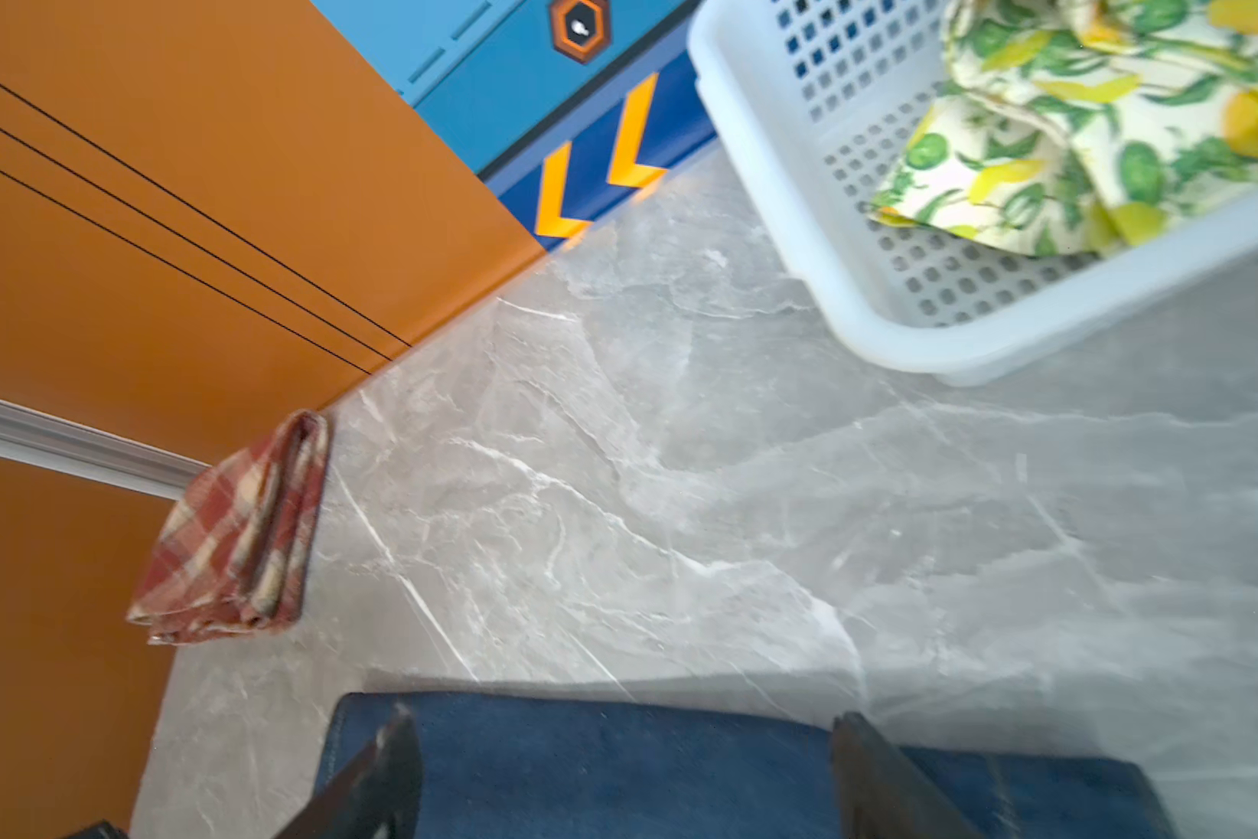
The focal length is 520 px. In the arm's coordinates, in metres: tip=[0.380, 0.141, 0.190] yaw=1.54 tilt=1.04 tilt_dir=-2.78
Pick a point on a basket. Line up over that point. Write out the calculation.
Basket: at (819, 74)
Where the gripper would land: (839, 721)
Offset right in the picture ≈ 0.057 m (as if seen from straight overhead; perspective puts the point's pixel left of the landing spot)
Offset up in the picture ≈ 0.328 m
Picture right, in the arm's axes = (cos(yaw), sin(yaw)) = (cos(1.54), sin(1.54)) = (0.031, 1.000)
Picture up, in the arm's axes = (-sin(yaw), cos(yaw)) = (-1.000, 0.031)
Move = offset right × picture right + offset up × picture up = 0.057 × (0.031, 1.000) + 0.328 × (-1.000, 0.031) = (-0.326, 0.067) m
New position = tip + move = (0.380, 0.141) + (-0.326, 0.067) = (0.054, 0.208) m
Distance to move = √((-0.326)² + 0.067²) = 0.333 m
Lined up before the move (within 0.02 m)? 0.333 ≥ 0.02, so no
